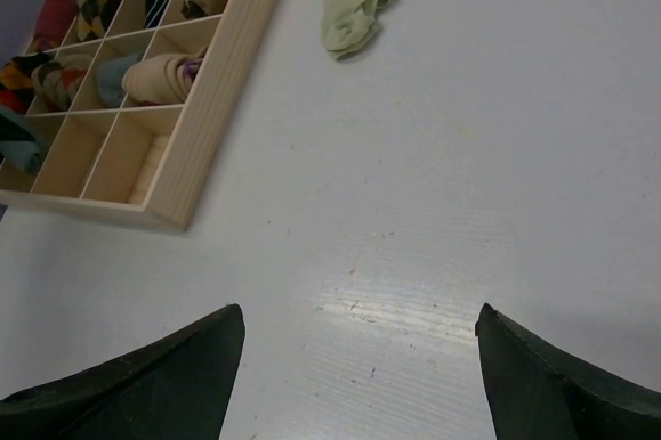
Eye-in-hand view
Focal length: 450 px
The sock near (351, 25) — how far ahead of the fingertips along the approach axis?
Answer: 353 millimeters
Am I to the right of the sock near (351, 25), meaning I should slide left? Reply YES or NO.
Answer: YES
